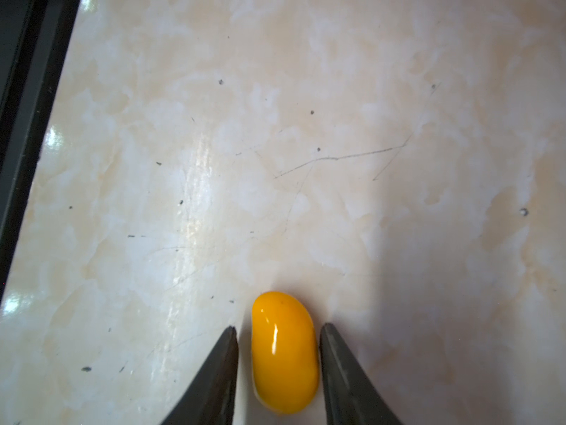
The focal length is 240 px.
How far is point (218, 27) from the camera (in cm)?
12.3
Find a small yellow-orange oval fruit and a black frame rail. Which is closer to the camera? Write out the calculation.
Small yellow-orange oval fruit: at (284, 349), depth ≈ 8.4 cm
Black frame rail: at (8, 39), depth ≈ 12.6 cm
Depths: 8.4 < 12.6
Answer: small yellow-orange oval fruit
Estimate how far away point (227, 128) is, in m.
0.12
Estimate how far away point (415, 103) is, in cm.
11.4
